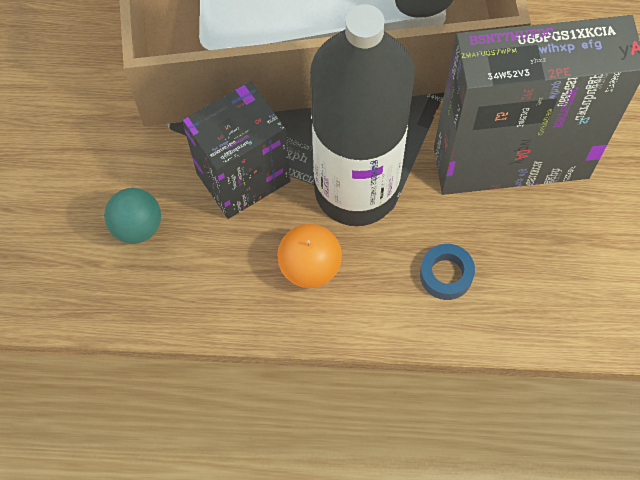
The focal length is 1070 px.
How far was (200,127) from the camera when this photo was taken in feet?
3.322

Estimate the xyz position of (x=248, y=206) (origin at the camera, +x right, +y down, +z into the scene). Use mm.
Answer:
(-74, -35, 1110)

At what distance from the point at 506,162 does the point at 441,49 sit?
0.132 meters

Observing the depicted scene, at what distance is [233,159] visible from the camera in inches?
39.38

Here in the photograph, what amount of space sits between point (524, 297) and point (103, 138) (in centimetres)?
47.2

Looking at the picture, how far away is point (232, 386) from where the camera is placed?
5.492ft

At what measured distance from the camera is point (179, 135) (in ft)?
3.755

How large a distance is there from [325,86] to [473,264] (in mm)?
279

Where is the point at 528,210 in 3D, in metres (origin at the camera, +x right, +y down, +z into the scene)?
(0.216, -0.031, 1.108)

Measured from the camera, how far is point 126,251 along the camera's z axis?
1.096 meters

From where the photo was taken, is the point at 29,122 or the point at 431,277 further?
the point at 29,122

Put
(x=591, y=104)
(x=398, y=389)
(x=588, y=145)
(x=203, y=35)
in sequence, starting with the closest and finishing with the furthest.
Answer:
(x=591, y=104), (x=588, y=145), (x=203, y=35), (x=398, y=389)

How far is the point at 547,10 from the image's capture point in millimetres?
1198

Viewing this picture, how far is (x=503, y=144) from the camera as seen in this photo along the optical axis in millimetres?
1019

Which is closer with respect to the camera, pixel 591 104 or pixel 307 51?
pixel 591 104

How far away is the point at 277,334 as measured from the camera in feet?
3.483

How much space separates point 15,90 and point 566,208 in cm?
60.3

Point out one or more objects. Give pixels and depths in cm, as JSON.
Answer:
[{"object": "box", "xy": [238, 149], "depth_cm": 100.4}]
